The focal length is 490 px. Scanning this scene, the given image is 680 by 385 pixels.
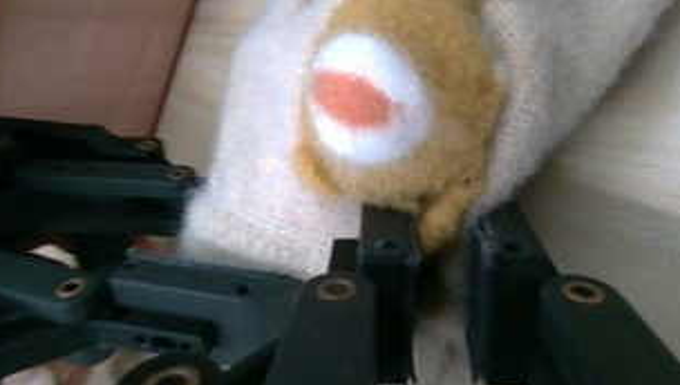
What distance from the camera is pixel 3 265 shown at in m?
0.113

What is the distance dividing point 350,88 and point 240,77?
0.047 metres

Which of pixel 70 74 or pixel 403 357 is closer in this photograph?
pixel 403 357

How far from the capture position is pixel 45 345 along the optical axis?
0.105m

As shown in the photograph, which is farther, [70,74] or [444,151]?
[70,74]

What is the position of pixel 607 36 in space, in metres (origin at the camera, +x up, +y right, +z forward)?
(0.026, 0.044, 0.075)

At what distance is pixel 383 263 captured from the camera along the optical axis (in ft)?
0.235

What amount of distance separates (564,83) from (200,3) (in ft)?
0.679

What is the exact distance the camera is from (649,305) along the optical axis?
0.278ft

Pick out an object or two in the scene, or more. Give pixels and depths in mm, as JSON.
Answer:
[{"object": "plush animal", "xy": [401, 99], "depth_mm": 85}, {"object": "mitten", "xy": [580, 52], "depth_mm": 76}]

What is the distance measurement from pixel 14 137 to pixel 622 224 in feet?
0.556

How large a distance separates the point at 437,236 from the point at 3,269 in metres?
0.094

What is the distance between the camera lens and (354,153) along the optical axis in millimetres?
92

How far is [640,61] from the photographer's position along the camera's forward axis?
0.305ft

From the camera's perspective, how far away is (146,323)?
108 millimetres

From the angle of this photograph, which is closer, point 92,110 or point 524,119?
point 524,119

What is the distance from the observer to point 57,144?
158 mm

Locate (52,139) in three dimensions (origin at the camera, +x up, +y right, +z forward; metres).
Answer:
(0.017, -0.089, 0.158)
